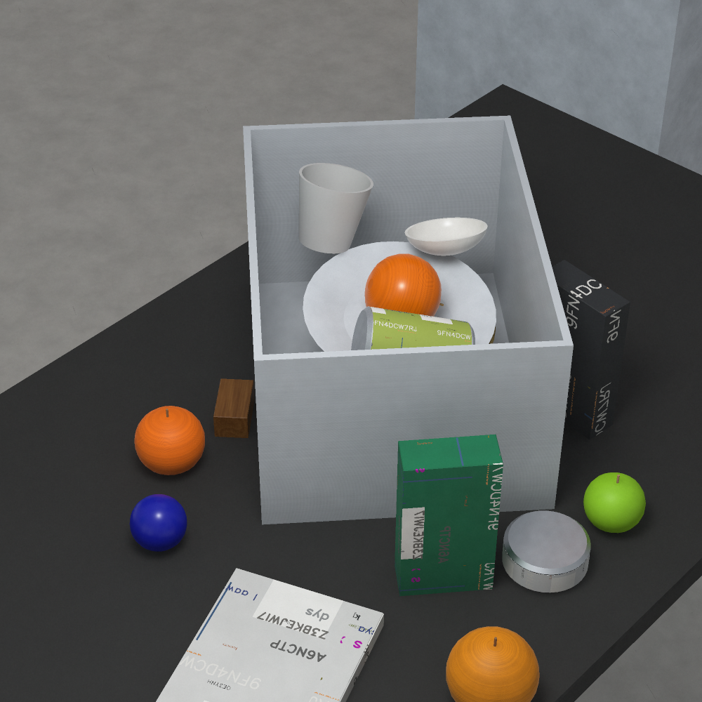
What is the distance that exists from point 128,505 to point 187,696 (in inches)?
10.56

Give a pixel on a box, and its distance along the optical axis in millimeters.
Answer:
(447, 514), 1538 millimeters

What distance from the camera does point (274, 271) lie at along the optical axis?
1965 millimetres

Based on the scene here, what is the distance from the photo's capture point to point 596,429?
1772 millimetres

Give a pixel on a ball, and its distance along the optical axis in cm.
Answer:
(158,522), 161.4 cm

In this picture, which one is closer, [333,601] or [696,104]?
[333,601]

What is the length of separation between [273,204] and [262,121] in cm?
172.3

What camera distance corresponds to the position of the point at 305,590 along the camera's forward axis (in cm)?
159.0

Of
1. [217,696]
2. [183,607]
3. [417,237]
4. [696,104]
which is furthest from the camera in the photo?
[696,104]

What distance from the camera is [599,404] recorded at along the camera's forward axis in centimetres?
174.9

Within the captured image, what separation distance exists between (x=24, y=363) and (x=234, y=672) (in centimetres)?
156.6

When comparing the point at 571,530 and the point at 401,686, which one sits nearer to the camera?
the point at 401,686

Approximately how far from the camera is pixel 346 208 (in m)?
1.749

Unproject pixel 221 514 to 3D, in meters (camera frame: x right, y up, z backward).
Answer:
(-0.132, -0.167, -1.690)

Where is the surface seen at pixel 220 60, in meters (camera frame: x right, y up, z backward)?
(-0.300, 0.664, -3.785)

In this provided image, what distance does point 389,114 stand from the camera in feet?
11.858

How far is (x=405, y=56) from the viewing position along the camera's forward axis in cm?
380.0

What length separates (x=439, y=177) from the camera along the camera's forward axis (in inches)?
74.62

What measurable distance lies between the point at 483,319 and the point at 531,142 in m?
0.537
